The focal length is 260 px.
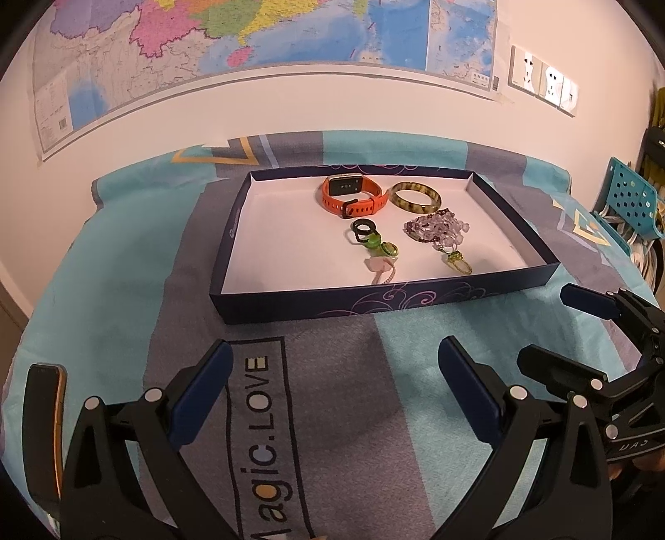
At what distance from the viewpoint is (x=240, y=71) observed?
0.869 ft

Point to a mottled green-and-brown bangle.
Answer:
[413,200]

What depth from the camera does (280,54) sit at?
25.8cm

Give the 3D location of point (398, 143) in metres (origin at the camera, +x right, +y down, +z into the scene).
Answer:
(0.100, -0.197, 0.359)

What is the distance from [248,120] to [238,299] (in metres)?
0.305

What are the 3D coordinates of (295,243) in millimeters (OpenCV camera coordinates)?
(-35, -22, 226)

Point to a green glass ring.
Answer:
[385, 246]

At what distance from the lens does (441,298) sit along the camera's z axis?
17.4 cm

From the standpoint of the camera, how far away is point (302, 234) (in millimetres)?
235

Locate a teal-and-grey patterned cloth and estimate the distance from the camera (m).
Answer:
(124, 266), 0.201 m

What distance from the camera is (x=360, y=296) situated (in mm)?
159

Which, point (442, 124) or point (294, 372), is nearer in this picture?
point (294, 372)

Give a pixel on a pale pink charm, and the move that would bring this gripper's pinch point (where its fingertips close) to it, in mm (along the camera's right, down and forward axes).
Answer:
[378,266], offset (36, -36, 76)

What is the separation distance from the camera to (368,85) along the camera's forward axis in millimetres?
307

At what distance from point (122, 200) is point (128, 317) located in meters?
0.295

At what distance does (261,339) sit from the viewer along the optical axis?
0.160 metres

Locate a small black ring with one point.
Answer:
(364, 227)

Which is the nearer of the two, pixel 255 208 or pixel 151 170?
pixel 255 208

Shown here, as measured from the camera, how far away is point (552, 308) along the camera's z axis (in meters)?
0.175

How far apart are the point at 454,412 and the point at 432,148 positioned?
0.386 meters

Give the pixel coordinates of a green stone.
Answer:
(457, 263)

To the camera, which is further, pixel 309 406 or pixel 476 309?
pixel 476 309

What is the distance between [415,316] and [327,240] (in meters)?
0.103
